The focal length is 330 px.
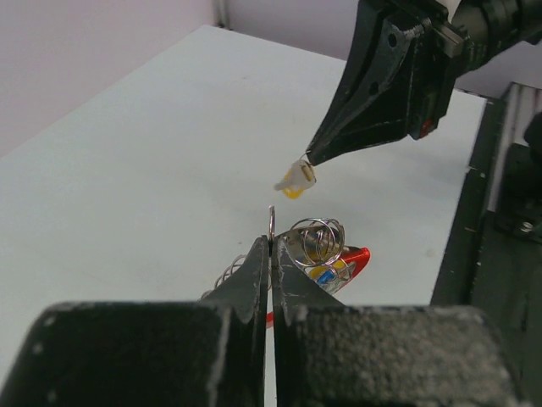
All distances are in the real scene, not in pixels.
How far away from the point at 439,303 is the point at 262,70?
0.58 m

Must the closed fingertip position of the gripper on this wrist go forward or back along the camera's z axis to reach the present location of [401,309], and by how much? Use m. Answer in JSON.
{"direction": "back", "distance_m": 0.115}

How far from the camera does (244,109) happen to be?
0.64 meters

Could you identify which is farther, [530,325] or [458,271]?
[458,271]

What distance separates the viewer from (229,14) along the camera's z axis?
91.8cm

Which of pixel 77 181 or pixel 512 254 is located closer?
pixel 512 254

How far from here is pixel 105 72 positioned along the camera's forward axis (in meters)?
0.67

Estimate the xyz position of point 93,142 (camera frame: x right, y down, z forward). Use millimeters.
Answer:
(-321, -112, 584)

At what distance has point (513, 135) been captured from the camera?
0.59 m

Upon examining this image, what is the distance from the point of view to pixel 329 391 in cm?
3.0

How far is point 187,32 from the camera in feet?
2.72

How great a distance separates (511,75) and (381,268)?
0.56 m

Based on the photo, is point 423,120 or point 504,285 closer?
point 423,120

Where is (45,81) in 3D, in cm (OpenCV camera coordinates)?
(-39.9, -21.7, 57.2)

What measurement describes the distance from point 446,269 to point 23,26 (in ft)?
2.38

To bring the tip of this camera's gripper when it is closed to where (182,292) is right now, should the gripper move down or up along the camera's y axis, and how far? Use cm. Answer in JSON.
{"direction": "down", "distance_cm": 9.0}

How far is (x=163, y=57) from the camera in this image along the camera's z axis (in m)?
0.77

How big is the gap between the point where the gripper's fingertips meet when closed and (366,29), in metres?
0.17

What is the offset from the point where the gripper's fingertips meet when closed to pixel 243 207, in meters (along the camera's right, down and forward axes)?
(-0.044, -0.016, 0.344)

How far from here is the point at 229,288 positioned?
3.55 inches

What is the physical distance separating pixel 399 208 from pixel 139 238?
379 millimetres

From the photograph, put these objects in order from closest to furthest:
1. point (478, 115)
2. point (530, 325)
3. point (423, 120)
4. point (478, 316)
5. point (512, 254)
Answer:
point (478, 316) → point (423, 120) → point (530, 325) → point (512, 254) → point (478, 115)

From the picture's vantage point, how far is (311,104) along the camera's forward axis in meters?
0.65

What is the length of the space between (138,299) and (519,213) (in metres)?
0.54

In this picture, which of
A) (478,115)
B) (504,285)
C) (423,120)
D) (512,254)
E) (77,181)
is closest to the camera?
(423,120)

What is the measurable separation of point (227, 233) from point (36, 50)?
0.45m

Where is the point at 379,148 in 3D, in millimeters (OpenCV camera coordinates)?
(184, -99, 574)
